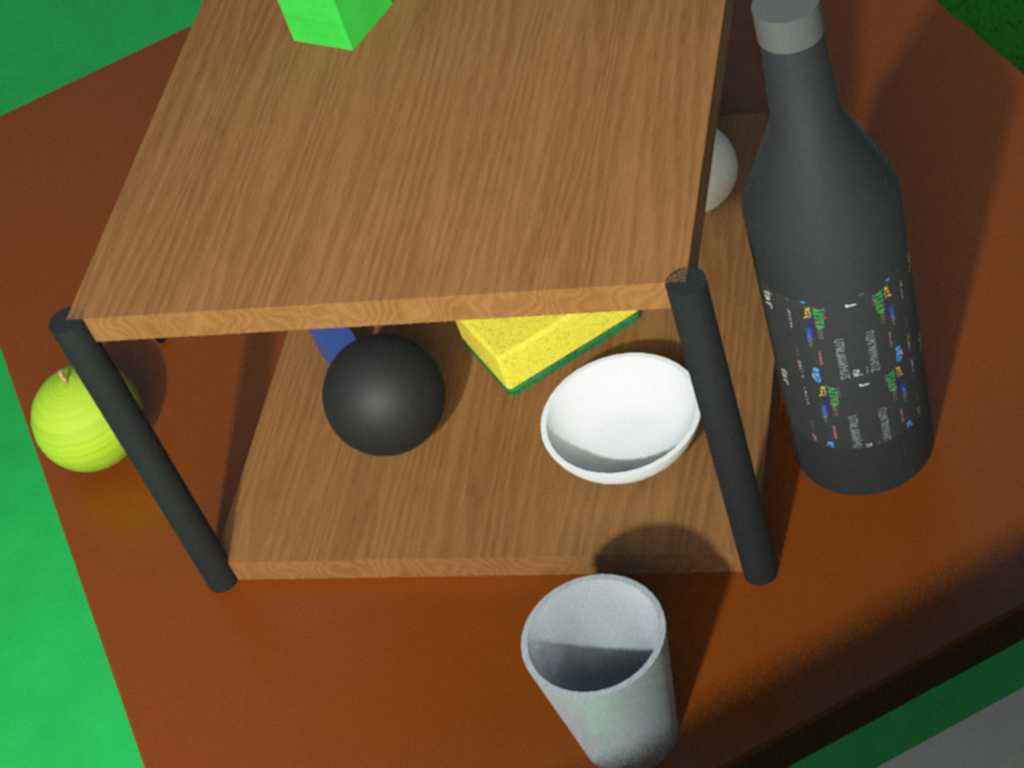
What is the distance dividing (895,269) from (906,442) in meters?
0.12

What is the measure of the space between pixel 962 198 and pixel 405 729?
469 mm

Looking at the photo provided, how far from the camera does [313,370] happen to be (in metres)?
1.16

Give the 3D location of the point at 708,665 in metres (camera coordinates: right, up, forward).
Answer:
(0.101, -0.144, 0.965)

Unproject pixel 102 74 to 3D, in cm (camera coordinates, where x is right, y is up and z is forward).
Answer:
(-32.0, 24.2, 147.1)

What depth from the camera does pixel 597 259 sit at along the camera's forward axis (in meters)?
0.86

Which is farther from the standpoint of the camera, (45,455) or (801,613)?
(45,455)

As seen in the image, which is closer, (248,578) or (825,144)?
(825,144)

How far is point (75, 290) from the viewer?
1.30 meters

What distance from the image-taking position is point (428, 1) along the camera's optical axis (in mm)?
1037

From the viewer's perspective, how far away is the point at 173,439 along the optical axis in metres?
1.18

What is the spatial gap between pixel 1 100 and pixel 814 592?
6.705 ft

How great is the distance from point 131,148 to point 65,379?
0.31 meters

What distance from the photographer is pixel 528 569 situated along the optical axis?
1.03 metres

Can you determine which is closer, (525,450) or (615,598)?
(615,598)

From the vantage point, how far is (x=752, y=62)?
128.1 cm

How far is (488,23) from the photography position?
3.312 ft

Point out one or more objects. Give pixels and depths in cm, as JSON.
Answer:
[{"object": "ball", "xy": [383, 394], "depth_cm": 104.5}, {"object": "bottle", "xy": [833, 271], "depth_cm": 89.1}]
